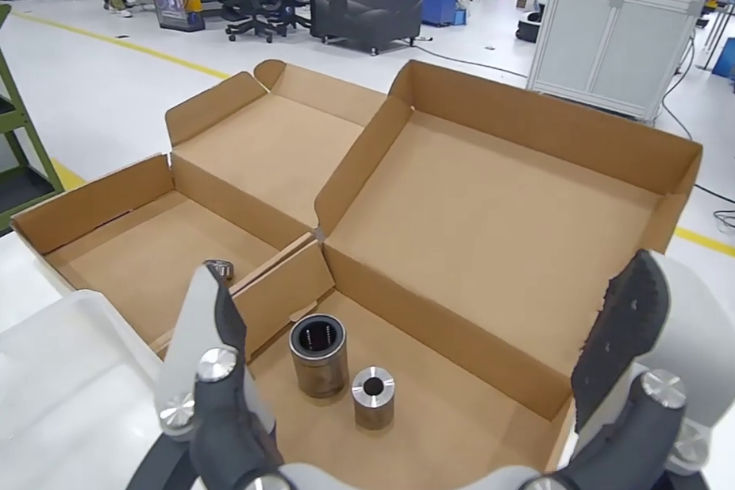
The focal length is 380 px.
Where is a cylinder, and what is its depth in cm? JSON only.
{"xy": [316, 353], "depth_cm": 33.7}
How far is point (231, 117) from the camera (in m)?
0.627
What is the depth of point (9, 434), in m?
0.320
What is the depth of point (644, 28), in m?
2.268
